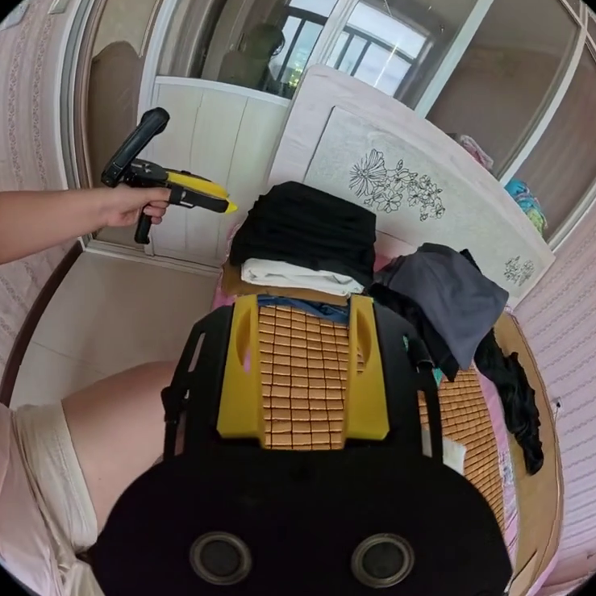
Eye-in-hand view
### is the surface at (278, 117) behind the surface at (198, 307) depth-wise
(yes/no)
no

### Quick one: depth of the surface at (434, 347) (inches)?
approx. 15.4 inches

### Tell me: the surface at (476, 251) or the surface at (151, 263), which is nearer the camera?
the surface at (476, 251)

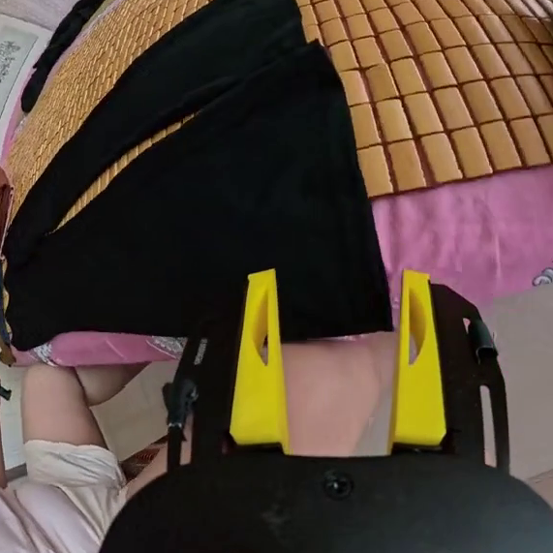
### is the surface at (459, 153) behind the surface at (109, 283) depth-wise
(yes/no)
no

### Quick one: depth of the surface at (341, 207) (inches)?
approx. 7.0 inches

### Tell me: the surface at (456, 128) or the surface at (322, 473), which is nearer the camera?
the surface at (322, 473)

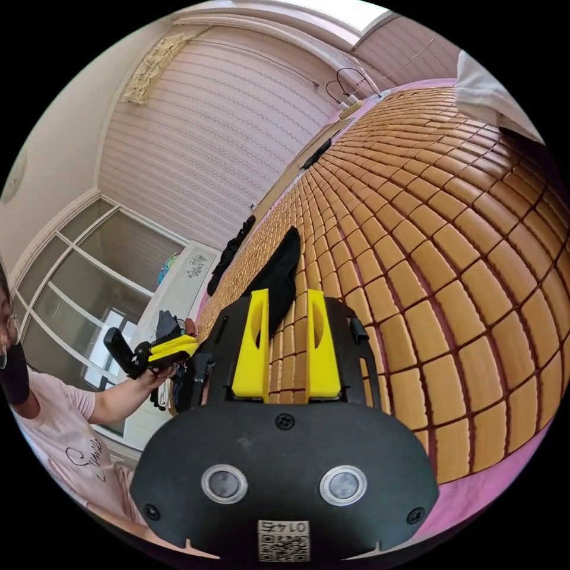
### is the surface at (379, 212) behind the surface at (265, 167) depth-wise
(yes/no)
no

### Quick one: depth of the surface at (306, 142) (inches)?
approx. 45.2 inches

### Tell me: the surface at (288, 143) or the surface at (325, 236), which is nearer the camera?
the surface at (325, 236)

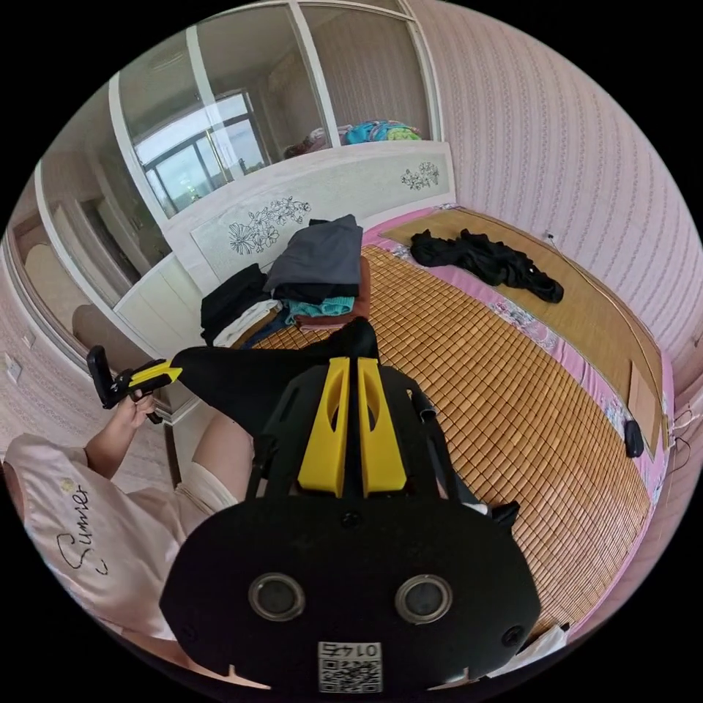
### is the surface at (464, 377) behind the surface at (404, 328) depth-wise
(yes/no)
no

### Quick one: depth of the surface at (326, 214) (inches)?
approx. 34.9 inches

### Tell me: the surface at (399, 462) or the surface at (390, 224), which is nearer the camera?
the surface at (399, 462)

